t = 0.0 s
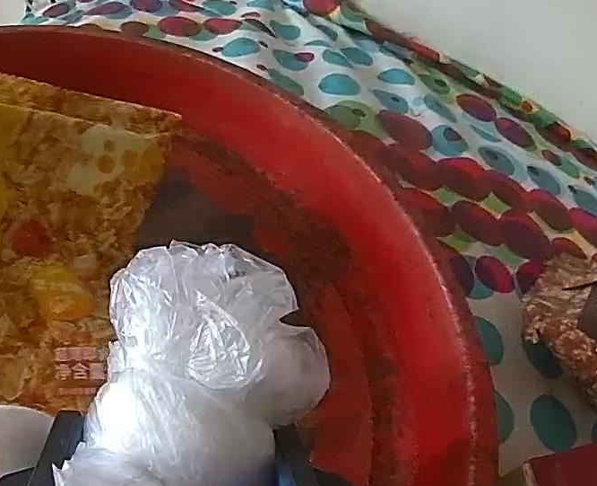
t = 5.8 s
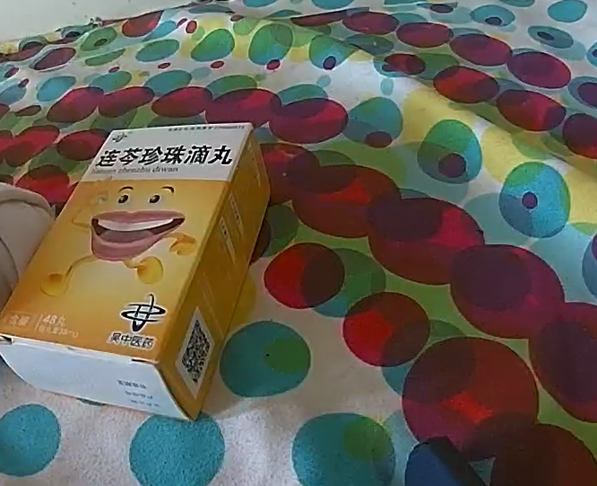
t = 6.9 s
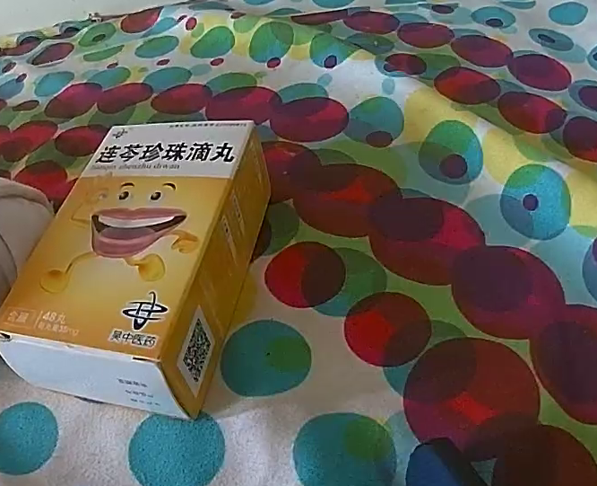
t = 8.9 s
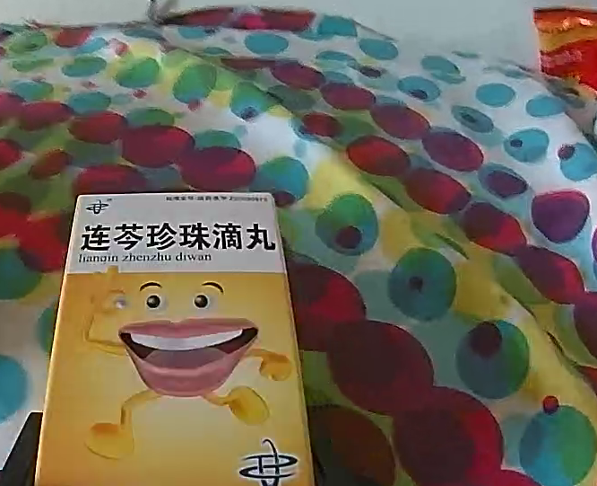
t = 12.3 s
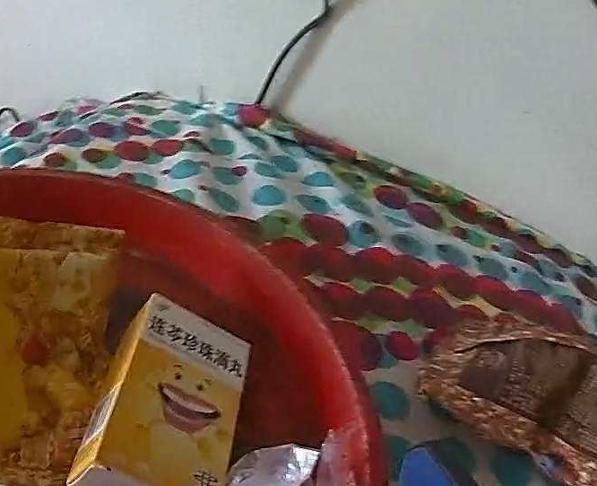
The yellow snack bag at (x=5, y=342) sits 18.9 cm from the camera.
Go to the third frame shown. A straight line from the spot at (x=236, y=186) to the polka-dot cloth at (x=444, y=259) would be 6.4 cm long.
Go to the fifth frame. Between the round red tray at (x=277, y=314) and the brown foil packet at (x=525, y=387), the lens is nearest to the brown foil packet.
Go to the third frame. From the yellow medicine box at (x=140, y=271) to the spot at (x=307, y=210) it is 6.7 cm.
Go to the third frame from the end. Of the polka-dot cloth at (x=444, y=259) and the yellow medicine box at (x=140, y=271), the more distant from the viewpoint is the polka-dot cloth.
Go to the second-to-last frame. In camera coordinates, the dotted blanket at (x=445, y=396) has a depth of 15.7 cm.
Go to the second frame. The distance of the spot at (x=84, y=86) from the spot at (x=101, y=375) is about 19.4 cm.
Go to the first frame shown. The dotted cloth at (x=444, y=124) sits 31.4 cm from the camera.
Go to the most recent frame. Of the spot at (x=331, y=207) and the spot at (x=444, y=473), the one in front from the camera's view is the spot at (x=444, y=473).
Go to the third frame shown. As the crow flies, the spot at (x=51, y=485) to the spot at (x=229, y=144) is 10.5 cm.
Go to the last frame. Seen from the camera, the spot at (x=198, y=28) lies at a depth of 44.7 cm.
